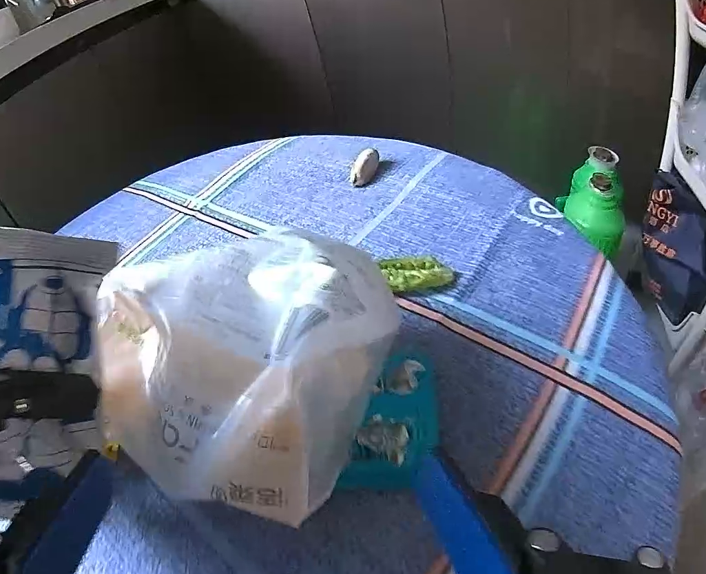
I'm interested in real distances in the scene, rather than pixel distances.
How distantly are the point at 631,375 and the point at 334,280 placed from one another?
0.532 ft

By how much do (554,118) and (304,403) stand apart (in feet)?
3.40

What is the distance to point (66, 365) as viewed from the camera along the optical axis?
0.476ft

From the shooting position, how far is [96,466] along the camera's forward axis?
88 mm

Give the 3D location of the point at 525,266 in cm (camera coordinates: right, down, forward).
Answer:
(10.5, -1.5, 24.2)

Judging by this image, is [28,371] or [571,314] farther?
[571,314]

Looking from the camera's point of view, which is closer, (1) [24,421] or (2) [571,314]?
(1) [24,421]

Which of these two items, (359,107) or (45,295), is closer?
(45,295)

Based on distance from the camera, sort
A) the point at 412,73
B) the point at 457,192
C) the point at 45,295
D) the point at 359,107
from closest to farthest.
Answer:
the point at 45,295 < the point at 457,192 < the point at 412,73 < the point at 359,107

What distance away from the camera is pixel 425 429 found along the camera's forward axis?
0.540ft

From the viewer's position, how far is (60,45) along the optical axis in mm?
528

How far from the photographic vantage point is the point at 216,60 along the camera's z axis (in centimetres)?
94.3

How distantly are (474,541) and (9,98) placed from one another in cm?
75.7

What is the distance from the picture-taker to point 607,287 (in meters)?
0.22

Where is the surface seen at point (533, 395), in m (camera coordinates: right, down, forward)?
(0.088, 0.048, 0.184)

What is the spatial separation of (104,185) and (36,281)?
66.0 centimetres

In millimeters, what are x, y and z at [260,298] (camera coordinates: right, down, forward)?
(-33, 4, 149)

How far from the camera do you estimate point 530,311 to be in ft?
0.72

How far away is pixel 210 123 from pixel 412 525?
3.588 ft

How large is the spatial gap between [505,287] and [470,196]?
91 millimetres

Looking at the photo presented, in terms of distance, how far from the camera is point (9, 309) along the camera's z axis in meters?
0.13

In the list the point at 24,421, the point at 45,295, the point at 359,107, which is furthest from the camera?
the point at 359,107

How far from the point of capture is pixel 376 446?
0.16 meters
